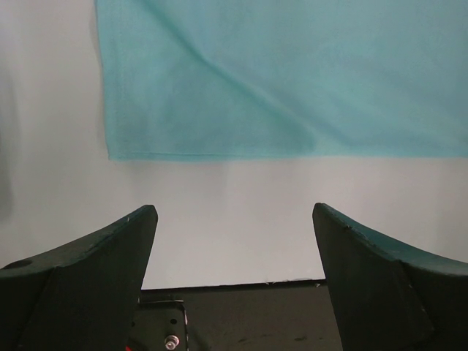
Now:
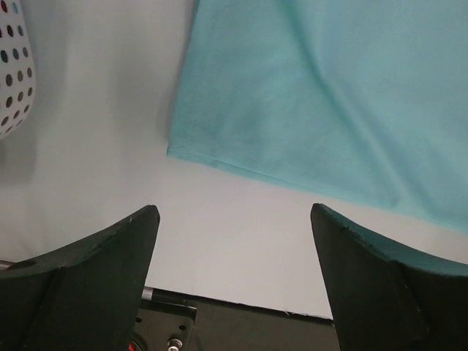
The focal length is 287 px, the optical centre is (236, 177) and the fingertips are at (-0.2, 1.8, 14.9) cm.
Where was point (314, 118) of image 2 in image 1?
[218, 97]
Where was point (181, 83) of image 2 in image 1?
[105, 100]
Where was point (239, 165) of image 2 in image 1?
[171, 152]
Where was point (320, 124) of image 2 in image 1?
[225, 100]
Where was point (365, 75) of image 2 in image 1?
[244, 51]
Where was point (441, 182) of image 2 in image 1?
[347, 119]
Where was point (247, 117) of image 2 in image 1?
[165, 111]
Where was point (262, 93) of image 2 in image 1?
[170, 90]
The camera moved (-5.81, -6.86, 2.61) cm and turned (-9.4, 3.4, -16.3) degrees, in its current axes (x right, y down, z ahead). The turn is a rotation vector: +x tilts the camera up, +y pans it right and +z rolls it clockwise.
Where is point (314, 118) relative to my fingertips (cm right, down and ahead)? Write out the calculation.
Same point in image 1: (218, 97)
Lens distortion: small
Corrected for the turn = (218, 97) rotated by (9.4, -3.4, 16.3) degrees = (231, 39)
Disparity in x = 231 − 314 = -83 px
Pixels from centre = 231 − 236 = -5 px
Depth = (focal length × move right − pixels from centre × move ahead) / disparity = (287 × (-5.81) − (-5) × 2.61) / (-83) = (-1667.47 − (-13.05)) / (-83) = -1654.42 / (-83) = 19.9 cm
Right of the camera = (x − centre x) × depth / focal length = (314 − 236) × 19.9 / 287 = 5.4 cm
Down from the camera = (y − centre y) × depth / focal length = (118 − 177) × 19.9 / 287 = -4.1 cm
Offset = (right, down, depth) − fingertips = (5.4, -4.1, 19.9) − (-0.2, 1.8, 14.9) = (5.6, -5.9, 5.0) cm
Is that point where the fingertips would close? no
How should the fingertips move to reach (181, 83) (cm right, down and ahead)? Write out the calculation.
Same point in image 1: (105, 100)
Lens distortion: small
Corrected for the turn = (105, 100) rotated by (9.4, -3.4, 16.3) degrees = (111, 3)
Disparity in y = 3 − 83 = -80 px
Pixels from centre = 3 − 177 = -174 px
Depth = (focal length × move down − pixels from centre × move ahead) / disparity = (287 × (-6.86) − (-174) × 2.61) / (-80) = (-1968.82 − (-454.14)) / (-80) = -1514.68 / (-80) = 18.9 cm
Right of the camera = (x − centre x) × depth / focal length = (181 − 236) × 18.9 / 287 = -3.6 cm
Down from the camera = (y − centre y) × depth / focal length = (83 − 177) × 18.9 / 287 = -6.2 cm
Offset = (right, down, depth) − fingertips = (-3.6, -6.2, 18.9) − (-0.2, 1.8, 14.9) = (-3.4, -8.0, 4.0) cm
Is that point where the fingertips would close? no
